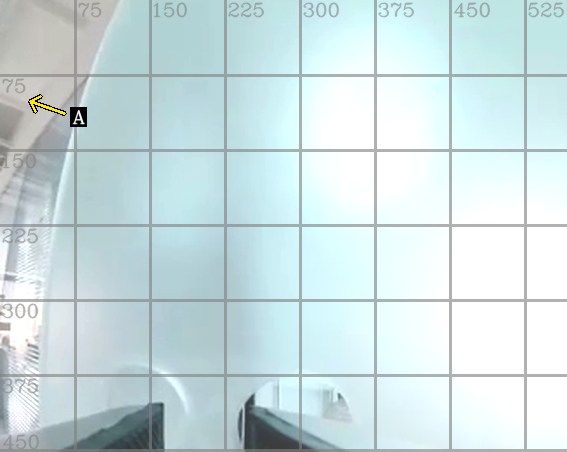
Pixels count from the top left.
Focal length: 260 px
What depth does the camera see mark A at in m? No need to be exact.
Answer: Roughly 2.1 m.
